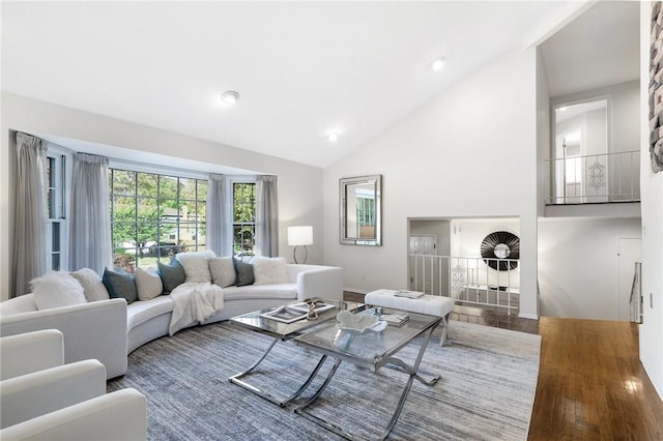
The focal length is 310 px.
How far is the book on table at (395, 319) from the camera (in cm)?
253.3
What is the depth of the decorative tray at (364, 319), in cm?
231.1
